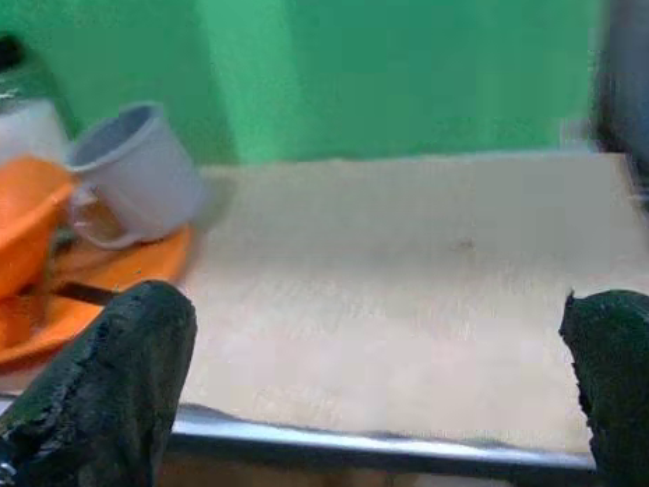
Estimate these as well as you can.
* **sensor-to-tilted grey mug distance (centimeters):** 42
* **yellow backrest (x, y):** Yellow backrest not visible.
